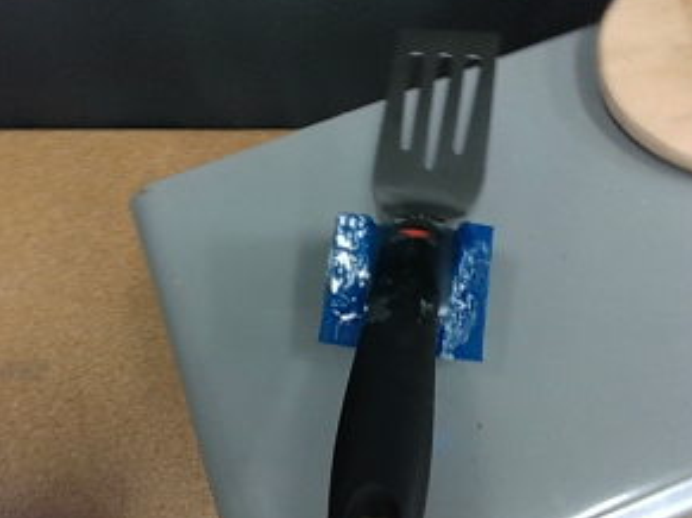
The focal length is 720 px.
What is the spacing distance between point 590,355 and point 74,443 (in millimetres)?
380

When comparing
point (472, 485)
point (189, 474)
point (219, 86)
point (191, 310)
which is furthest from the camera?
point (219, 86)

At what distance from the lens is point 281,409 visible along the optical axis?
0.249 meters

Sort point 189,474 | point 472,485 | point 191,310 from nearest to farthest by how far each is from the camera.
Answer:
point 472,485 → point 191,310 → point 189,474

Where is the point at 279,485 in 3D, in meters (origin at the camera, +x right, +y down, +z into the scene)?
(-0.022, 0.075, 0.240)

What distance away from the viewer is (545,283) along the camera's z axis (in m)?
0.258

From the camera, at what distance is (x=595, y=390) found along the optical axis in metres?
0.243

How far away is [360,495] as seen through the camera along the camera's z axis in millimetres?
175

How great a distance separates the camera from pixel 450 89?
29.1 centimetres

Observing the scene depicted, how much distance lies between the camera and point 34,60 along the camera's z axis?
1.725 feet

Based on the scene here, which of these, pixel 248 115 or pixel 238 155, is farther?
pixel 248 115

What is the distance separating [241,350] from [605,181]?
0.147 metres

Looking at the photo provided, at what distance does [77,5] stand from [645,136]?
14.73 inches

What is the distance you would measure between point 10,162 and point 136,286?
0.158m

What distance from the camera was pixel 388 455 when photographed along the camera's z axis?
179 millimetres

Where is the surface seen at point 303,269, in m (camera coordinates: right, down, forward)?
(-0.016, 0.004, 0.267)

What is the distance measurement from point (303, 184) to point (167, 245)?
0.186 feet

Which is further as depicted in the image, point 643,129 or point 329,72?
point 329,72

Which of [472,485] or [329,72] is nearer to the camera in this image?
[472,485]

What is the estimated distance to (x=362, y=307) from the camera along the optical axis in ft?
0.704

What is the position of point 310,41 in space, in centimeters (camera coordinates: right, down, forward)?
(-2.5, -15.0, 50.6)

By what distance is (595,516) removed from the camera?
0.753ft

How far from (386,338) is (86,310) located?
1.294 ft
